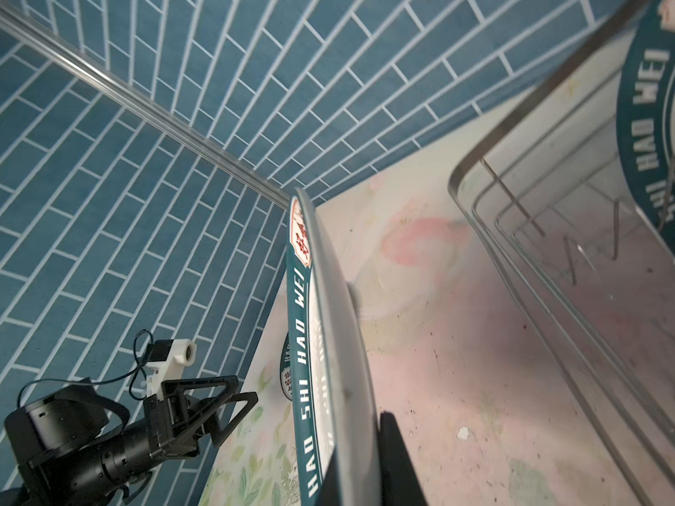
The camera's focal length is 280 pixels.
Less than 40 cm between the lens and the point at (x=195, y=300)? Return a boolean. False
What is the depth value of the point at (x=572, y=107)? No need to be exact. 30 cm.
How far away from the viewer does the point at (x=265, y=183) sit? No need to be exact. 84 cm.
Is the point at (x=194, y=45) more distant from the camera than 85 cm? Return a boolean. False
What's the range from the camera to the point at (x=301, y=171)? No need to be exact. 76 cm.
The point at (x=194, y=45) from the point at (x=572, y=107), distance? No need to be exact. 59 cm.
